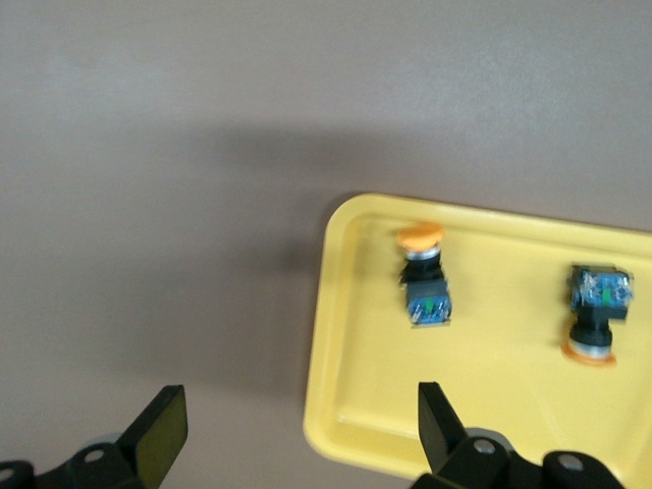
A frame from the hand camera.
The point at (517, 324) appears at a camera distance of 34.3cm.
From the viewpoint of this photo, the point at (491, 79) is 29.3cm away.
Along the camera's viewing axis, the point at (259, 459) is 44.0cm out.
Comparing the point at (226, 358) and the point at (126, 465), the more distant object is the point at (226, 358).
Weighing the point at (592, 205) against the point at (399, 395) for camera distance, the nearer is the point at (592, 205).
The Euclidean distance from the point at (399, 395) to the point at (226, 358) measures 17.9cm.
